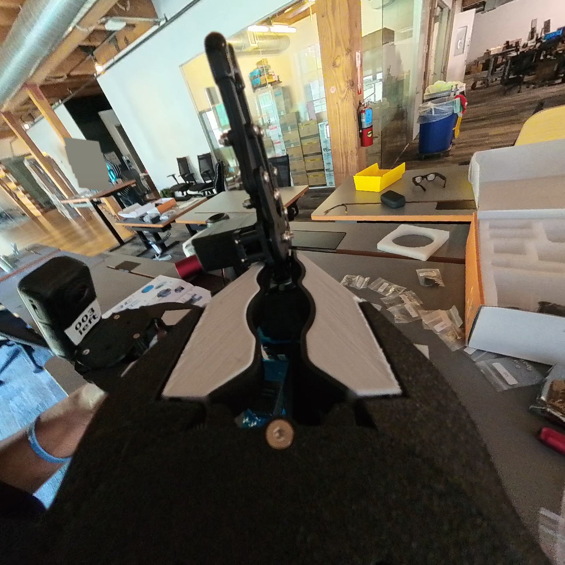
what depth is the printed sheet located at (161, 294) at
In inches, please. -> 26.7 in
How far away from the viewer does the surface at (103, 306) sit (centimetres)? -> 138.7 cm
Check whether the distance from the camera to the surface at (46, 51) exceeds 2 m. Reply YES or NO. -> YES
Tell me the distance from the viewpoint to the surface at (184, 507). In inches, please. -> 1.6 in
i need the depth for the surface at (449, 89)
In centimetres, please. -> 393.8 cm
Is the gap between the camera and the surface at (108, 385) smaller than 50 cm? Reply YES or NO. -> YES
